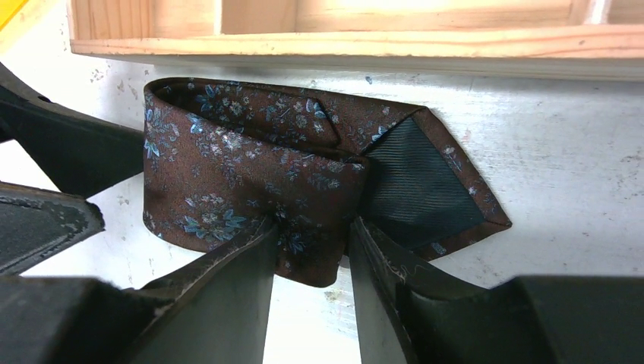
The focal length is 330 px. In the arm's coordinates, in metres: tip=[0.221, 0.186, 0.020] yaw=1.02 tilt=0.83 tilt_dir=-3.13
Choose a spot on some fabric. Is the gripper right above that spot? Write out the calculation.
Fabric: pixel (302, 155)
Going straight down, the gripper lands at: (312, 221)
Offset right in the picture ≈ 0.006 m, after correcting for the viewing angle (in raw pixels, the point is left of the landing spot)
Offset up in the picture ≈ 0.032 m
Picture right, in the arm's axes = (cos(yaw), sin(yaw)) = (cos(1.02), sin(1.02)) = (0.523, 0.852)
Picture up, in the arm's axes = (-sin(yaw), cos(yaw)) = (-0.852, 0.523)
Move = offset right * picture right + offset up * picture up = 0.006 * (0.523, 0.852) + 0.032 * (-0.852, 0.523) = (-0.024, 0.022) m
Target = tip + move = (0.221, 0.186) + (-0.024, 0.022) = (0.197, 0.208) m
Length of the move = sqrt((-0.024)^2 + 0.022^2) = 0.033 m
Lined up (within 0.02 m)? 0.033 >= 0.02, so no
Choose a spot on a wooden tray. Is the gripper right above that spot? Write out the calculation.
Wooden tray: pixel (531, 38)
Going straight down, the gripper lands at: (312, 221)
Offset right in the picture ≈ 0.077 m
Offset up in the picture ≈ 0.065 m
Picture right, in the arm's axes = (cos(yaw), sin(yaw)) = (cos(1.02), sin(1.02)) = (0.523, 0.852)
Picture up, in the arm's axes = (-sin(yaw), cos(yaw)) = (-0.852, 0.523)
Move = offset right * picture right + offset up * picture up = 0.077 * (0.523, 0.852) + 0.065 * (-0.852, 0.523) = (-0.015, 0.100) m
Target = tip + move = (0.221, 0.186) + (-0.015, 0.100) = (0.206, 0.286) m
Length of the move = sqrt((-0.015)^2 + 0.100^2) = 0.101 m
Lined up (within 0.02 m)? 0.101 >= 0.02, so no
